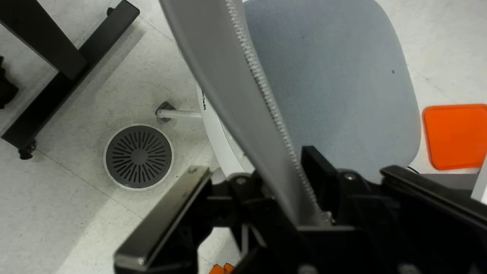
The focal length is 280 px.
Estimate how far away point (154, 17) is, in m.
1.101
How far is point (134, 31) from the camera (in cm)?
107.9
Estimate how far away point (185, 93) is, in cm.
108.9
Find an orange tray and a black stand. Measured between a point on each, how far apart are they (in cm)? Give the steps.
Orange tray: at (455, 123), depth ~ 134.1 cm
Black stand: at (27, 21), depth ~ 60.5 cm
Offset in the image plane ~ 149.8 cm
Depth offset = 134.1 - 60.5 = 73.6 cm
Straight-line distance = sqrt(offset in the image plane**2 + depth offset**2) = sqrt(149.8**2 + 73.6**2) = 166.9 cm
